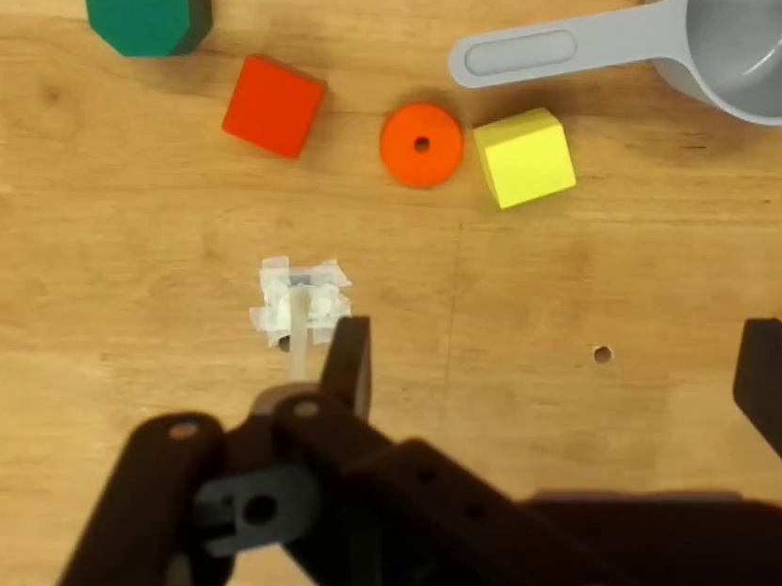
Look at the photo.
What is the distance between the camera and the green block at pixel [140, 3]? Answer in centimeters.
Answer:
Approximately 25.1 centimeters.
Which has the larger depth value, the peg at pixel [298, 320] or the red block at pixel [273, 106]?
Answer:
The peg is deeper.
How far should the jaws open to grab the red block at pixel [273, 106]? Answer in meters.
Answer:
Roughly 0.033 meters.
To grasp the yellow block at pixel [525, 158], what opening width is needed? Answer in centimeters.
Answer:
It's about 3.7 centimeters across.
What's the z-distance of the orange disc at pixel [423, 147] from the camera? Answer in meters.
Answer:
Roughly 0.309 meters from the viewpoint.
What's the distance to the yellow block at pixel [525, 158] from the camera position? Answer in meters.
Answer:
Roughly 0.289 meters from the viewpoint.
